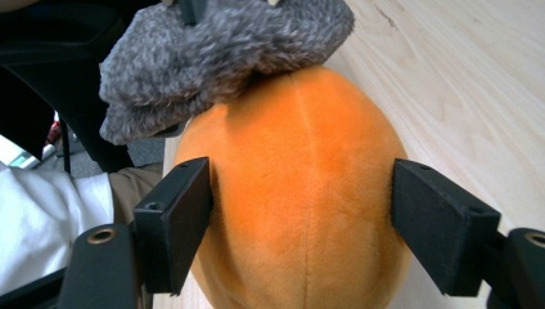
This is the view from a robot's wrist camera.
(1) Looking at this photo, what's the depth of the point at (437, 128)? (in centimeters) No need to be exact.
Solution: approx. 22 centimeters
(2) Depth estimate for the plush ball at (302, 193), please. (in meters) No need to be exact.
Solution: approx. 0.08 meters
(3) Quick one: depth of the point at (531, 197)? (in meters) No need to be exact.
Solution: approx. 0.18 meters
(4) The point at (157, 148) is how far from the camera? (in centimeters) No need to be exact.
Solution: approx. 117 centimeters
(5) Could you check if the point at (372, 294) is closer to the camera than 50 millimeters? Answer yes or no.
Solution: no
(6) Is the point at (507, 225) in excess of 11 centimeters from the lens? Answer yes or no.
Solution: yes
